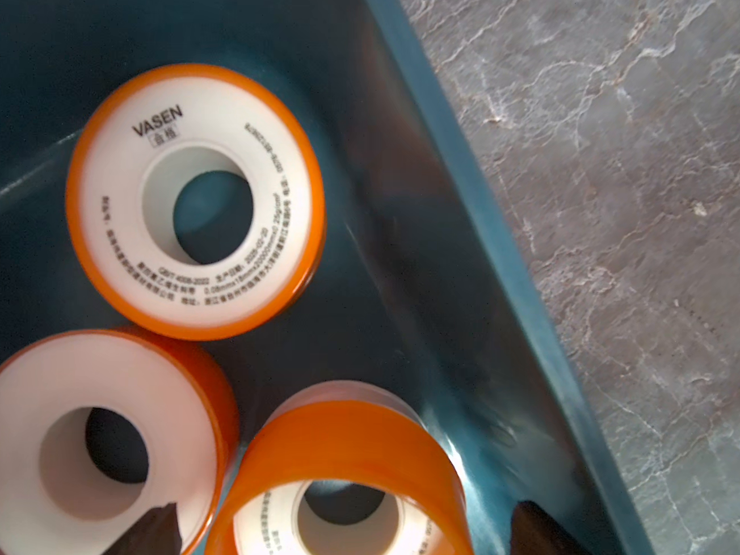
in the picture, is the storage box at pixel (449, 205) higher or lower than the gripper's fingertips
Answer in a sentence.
The storage box at pixel (449, 205) is higher in the picture.
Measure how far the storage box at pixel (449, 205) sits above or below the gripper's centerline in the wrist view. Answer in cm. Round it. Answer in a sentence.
I'd say 7 centimetres up.
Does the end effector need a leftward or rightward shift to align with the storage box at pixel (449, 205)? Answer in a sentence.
The answer is right.
